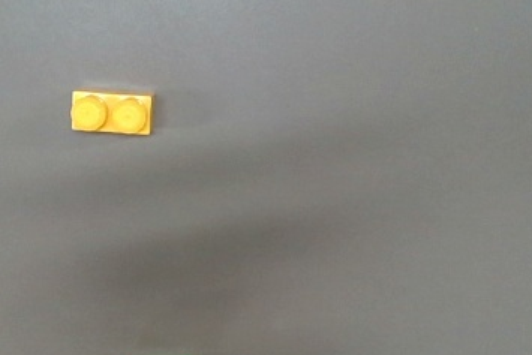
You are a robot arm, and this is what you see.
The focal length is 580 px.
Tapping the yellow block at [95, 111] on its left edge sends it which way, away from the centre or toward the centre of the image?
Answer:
toward the centre
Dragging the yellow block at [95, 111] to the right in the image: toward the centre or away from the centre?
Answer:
toward the centre
